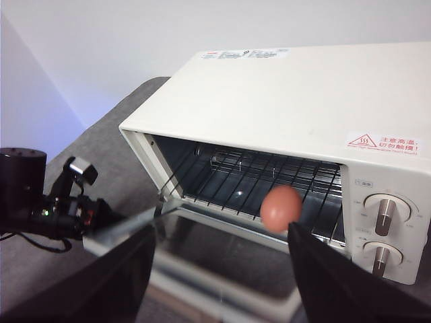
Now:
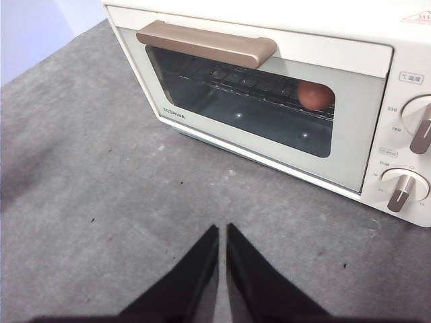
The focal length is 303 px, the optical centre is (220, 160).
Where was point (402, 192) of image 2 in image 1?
[380, 262]
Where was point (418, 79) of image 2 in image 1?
[369, 184]
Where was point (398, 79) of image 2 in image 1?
[355, 184]
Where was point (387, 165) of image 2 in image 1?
[365, 240]
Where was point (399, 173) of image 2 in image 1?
[375, 245]
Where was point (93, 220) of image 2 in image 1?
hidden
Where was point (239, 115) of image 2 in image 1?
[239, 193]
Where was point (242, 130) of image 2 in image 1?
[244, 212]
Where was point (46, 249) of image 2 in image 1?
out of view
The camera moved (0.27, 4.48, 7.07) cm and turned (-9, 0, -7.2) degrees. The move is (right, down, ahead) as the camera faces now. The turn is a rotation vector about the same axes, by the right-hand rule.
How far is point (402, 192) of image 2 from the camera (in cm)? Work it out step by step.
In image 1: (380, 262)
Lens distortion: small
Corrected for the turn = (380, 262) rotated by (9, 0, 7.2) degrees = (363, 229)
Shift in x = 363 - 402 = -39 px
Pixels from centre = 363 - 220 = 143 px
Depth = (focal length × move right - pixels from centre × move ahead) / shift = (303 × 0.27 - 143 × 7.07) / (-39) = (81.81 - 1011.01) / (-39) = -929.2 / (-39) = 23.8 cm
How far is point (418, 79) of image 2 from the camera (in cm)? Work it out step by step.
In image 1: (369, 184)
Lens distortion: small
Corrected for the turn = (369, 184) rotated by (9, 0, 7.2) degrees = (367, 155)
Shift in y = 155 - 79 = 76 px
Pixels from centre = 155 - 160 = -5 px
Depth = (focal length × move down - pixels from centre × move ahead) / shift = (303 × 4.48 - (-5) × 7.07) / 76 = (1357.44 - (-35.35)) / 76 = 1392.79 / 76 = 18.3 cm
